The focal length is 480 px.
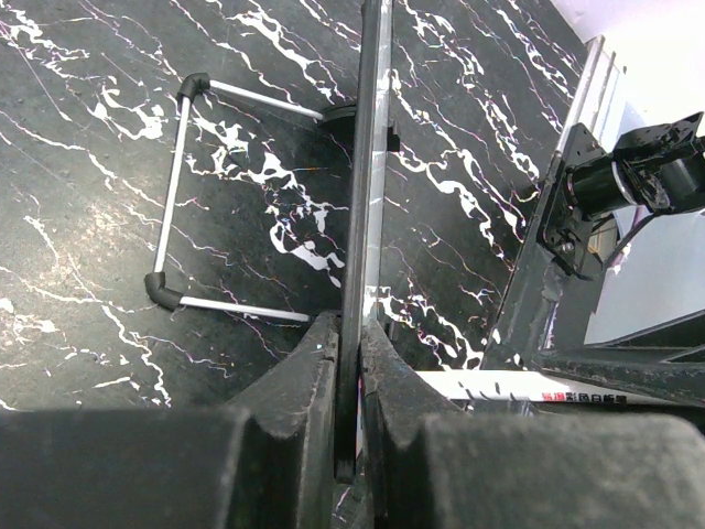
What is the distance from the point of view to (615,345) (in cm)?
17.1

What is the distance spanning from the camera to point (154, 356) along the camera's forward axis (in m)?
0.273

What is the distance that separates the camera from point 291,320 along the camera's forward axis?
32.4cm

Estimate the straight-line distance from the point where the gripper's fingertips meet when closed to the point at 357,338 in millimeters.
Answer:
30

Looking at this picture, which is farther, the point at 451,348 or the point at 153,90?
the point at 451,348

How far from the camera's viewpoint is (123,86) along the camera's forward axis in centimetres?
29.8

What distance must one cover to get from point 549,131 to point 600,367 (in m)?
0.471

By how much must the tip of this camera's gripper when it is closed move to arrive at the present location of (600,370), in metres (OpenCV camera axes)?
(0.081, 0.015, 0.002)

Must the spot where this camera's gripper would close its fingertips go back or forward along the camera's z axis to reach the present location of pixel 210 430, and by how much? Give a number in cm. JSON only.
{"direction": "back", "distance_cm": 11.7}

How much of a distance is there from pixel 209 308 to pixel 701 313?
25.0cm

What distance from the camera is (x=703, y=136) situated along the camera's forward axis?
40.9 cm

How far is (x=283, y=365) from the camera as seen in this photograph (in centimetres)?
9.9

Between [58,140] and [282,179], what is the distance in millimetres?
139

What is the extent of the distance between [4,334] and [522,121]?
50.7cm

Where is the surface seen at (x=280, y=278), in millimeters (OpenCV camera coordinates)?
(-49, 9, 327)

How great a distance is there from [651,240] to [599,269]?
15.6cm

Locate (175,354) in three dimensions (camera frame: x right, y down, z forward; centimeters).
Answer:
(-10.4, 5.3, 28.0)

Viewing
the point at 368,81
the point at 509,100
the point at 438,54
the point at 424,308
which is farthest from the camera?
the point at 509,100

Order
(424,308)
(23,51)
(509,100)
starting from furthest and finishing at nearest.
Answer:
(509,100)
(424,308)
(23,51)

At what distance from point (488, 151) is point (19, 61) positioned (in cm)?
39.1

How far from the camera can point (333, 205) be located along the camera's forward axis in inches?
14.32

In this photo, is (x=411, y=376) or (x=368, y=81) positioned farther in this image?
(x=368, y=81)

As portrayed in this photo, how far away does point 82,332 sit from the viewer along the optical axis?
25.6 cm

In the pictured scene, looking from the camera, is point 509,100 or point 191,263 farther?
point 509,100

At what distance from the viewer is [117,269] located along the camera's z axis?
0.273m

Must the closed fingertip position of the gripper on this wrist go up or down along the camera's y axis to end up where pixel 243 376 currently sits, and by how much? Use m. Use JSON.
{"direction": "down", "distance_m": 0.051}

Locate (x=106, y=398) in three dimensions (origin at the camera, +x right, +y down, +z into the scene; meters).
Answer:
(-0.133, 0.072, 0.255)
